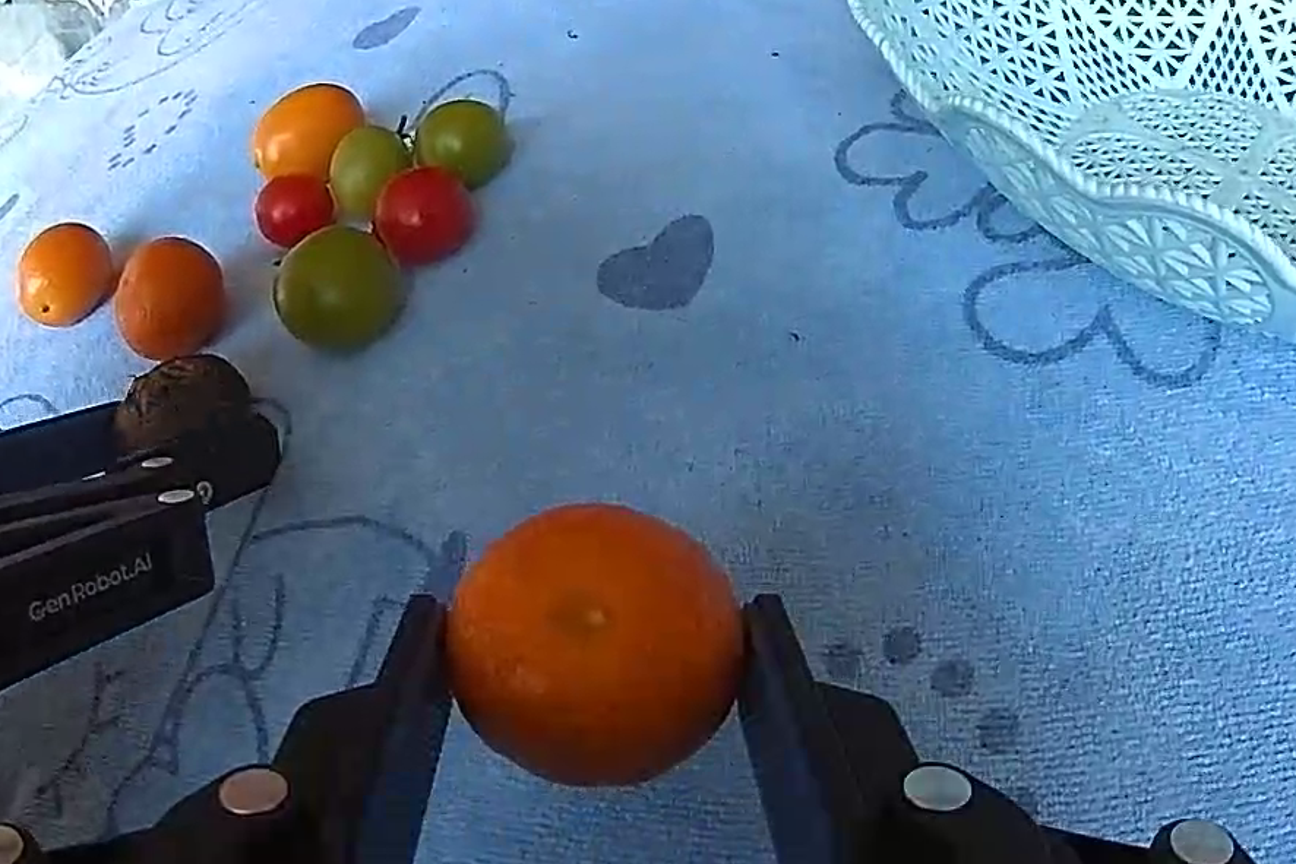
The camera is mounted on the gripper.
(1) What is the distance between the camera and the mandarin, in inches? Digits only.
Solution: 4.1
(2) Across, is the mandarin bigger than 3 in?
Solution: no
(3) How far from the camera would you say the pale blue plastic basket is, in inches? Digits only.
Solution: 8.5
